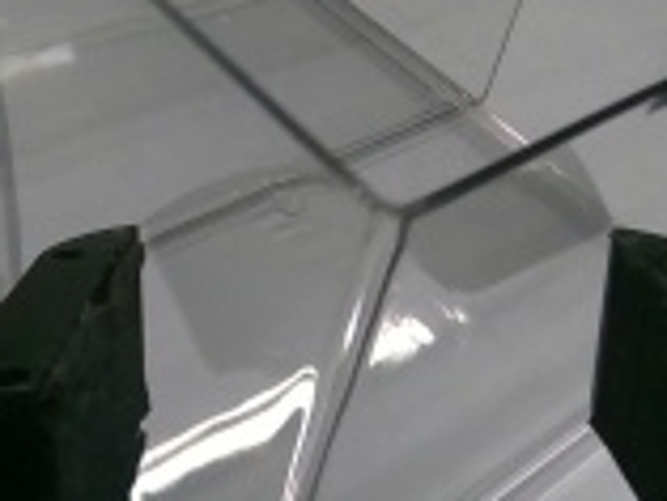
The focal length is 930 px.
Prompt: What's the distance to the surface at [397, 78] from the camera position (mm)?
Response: roughly 265 millimetres

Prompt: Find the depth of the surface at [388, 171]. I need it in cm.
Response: roughly 23.6 centimetres

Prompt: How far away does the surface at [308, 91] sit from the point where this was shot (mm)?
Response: roughly 253 millimetres

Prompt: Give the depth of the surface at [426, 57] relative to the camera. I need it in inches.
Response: roughly 10.6 inches

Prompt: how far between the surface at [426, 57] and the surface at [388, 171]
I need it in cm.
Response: roughly 5.0 centimetres

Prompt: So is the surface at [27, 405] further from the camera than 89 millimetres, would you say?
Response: no

